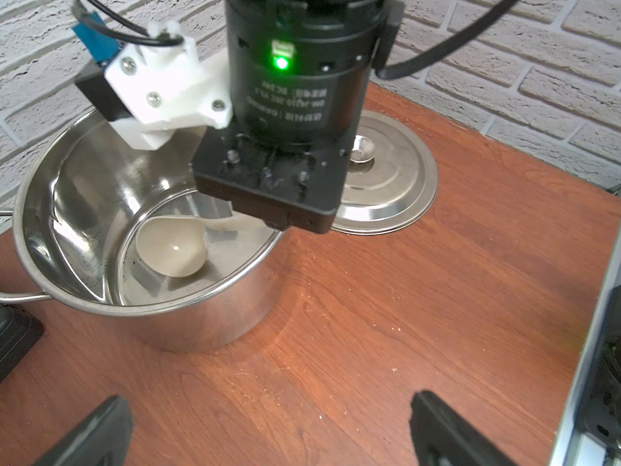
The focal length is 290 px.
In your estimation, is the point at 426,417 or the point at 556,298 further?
the point at 556,298

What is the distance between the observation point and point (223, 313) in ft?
0.842

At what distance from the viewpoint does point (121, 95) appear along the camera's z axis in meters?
0.144

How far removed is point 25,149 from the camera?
0.391 meters

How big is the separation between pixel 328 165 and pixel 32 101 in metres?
0.487

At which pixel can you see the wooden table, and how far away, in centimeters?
(359, 329), 37.5 centimeters

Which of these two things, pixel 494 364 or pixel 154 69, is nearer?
pixel 154 69

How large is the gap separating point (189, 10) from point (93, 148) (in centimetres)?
33.6

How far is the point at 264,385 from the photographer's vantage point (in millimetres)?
331

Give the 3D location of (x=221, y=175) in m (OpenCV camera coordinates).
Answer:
(-0.043, -0.026, 0.136)

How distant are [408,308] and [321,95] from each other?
329mm

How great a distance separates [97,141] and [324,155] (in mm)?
313

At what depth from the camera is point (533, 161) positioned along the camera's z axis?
1.750 feet

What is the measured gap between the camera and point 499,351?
1.256 feet

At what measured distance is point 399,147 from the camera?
512 millimetres

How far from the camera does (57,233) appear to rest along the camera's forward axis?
262 mm

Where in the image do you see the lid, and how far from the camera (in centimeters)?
(396, 182), 47.8 centimeters

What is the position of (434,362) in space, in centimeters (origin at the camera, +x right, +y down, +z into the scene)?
(14.2, 14.3, 36.8)

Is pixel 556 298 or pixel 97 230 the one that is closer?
pixel 97 230
